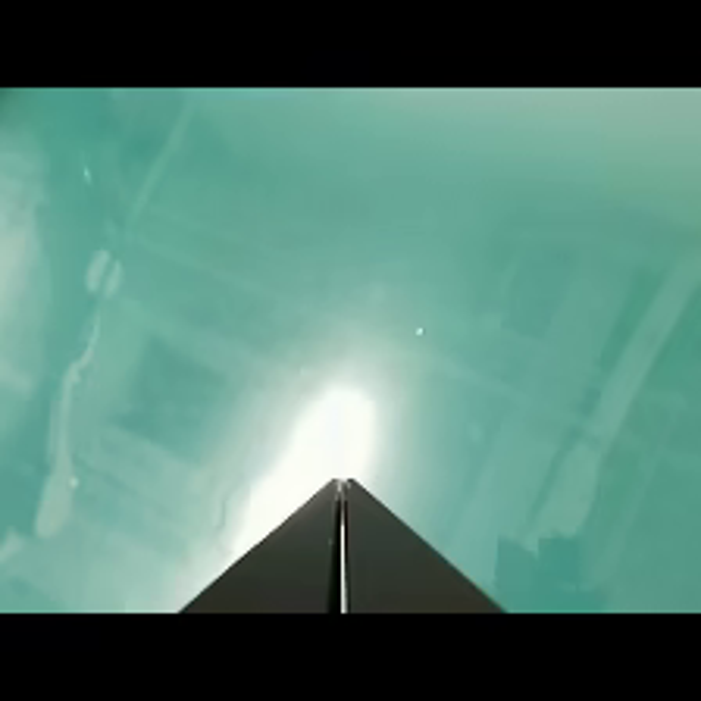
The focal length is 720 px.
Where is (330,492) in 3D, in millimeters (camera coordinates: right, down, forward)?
(6, 23, 159)

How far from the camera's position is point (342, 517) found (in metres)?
0.146

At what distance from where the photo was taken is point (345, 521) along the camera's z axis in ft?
0.473

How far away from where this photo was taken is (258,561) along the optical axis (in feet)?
0.401

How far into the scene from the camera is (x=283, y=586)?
113mm

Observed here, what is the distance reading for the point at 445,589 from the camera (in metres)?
0.111

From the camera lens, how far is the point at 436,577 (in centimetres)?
11.5

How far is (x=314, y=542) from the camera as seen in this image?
131 millimetres

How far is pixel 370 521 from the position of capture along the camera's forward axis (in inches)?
5.53

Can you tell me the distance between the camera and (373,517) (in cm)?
14.2
